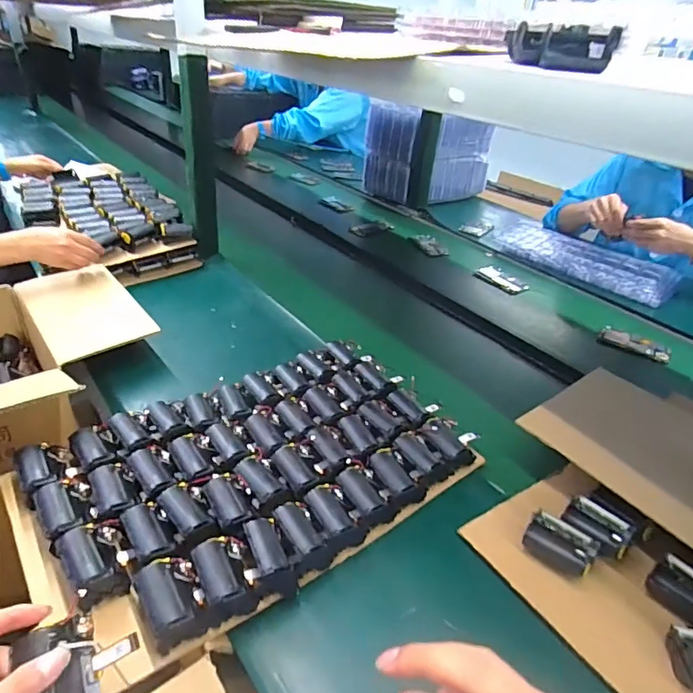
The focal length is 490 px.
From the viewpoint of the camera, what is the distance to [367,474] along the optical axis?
601 mm

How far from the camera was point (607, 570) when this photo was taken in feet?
1.772

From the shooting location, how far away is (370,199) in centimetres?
165.2

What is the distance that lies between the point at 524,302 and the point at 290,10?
0.793m

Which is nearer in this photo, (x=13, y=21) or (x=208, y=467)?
(x=208, y=467)

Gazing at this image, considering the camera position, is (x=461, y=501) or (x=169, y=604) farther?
(x=461, y=501)

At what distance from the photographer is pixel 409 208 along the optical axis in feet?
5.049

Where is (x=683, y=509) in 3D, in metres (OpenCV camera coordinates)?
(0.371, 0.180, 0.555)

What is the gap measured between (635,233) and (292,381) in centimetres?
91.2

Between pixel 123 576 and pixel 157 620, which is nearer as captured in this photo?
pixel 157 620

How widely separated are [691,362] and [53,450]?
106.9 centimetres

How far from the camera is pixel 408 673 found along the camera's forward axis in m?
0.273

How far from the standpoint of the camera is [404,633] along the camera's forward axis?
1.621 feet

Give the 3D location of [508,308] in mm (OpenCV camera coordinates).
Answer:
(373, -88, 1149)

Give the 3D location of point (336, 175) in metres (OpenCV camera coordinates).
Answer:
(-0.038, -0.632, 1.820)

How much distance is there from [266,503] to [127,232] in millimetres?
707

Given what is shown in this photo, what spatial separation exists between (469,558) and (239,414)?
32.9cm

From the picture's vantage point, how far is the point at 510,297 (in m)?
1.165

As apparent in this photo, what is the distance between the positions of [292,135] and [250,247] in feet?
3.228

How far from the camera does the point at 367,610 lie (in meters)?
0.510

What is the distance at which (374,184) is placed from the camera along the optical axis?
1.594 metres

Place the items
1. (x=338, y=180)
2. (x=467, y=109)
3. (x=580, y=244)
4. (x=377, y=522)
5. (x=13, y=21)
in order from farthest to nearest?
1. (x=13, y=21)
2. (x=338, y=180)
3. (x=580, y=244)
4. (x=377, y=522)
5. (x=467, y=109)

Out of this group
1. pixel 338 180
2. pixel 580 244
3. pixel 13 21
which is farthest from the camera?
pixel 13 21
